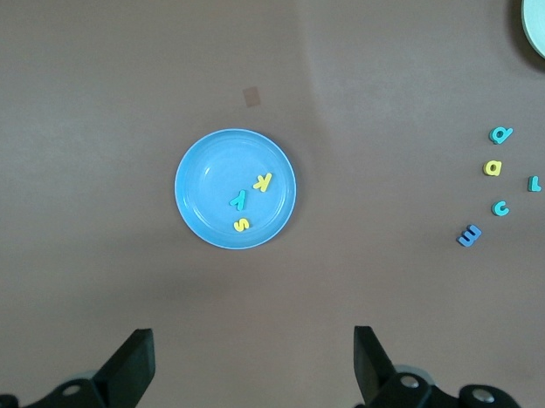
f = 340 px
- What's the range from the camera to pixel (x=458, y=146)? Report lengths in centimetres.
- About 55.9cm.
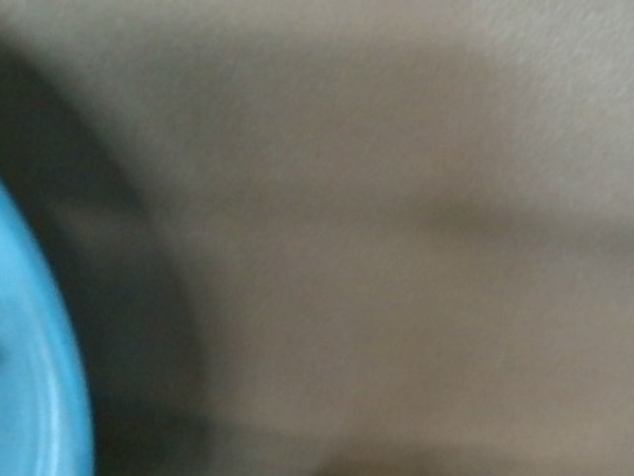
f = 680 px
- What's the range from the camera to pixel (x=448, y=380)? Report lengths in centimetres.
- About 14.3cm.
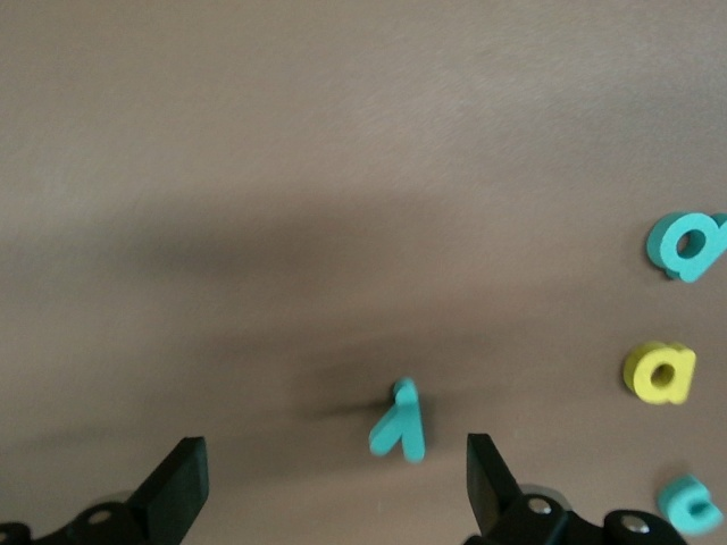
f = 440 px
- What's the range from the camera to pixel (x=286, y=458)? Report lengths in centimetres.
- About 19.2cm.
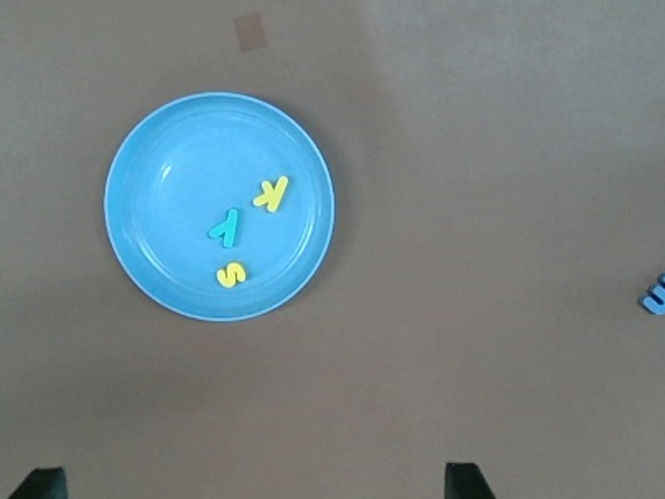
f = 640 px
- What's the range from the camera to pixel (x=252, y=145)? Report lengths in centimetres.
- About 55.6cm.
